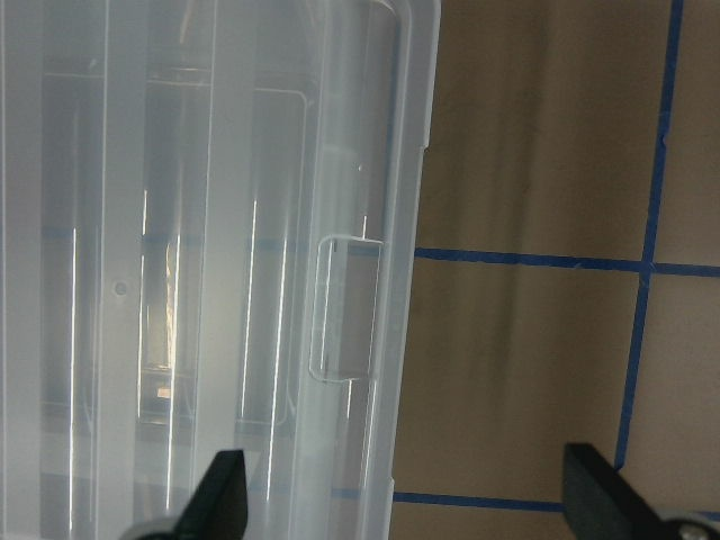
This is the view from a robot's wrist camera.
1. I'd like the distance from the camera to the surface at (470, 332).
0.491 m
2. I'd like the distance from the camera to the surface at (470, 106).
0.465 m
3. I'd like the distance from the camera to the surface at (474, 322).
0.489 m
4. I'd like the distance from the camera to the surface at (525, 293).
0.484 m
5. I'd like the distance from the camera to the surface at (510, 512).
0.512 m
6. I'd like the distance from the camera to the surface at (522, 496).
0.510 m
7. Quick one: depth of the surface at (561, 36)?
0.455 m
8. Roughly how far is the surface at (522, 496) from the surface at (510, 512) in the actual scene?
0.020 m
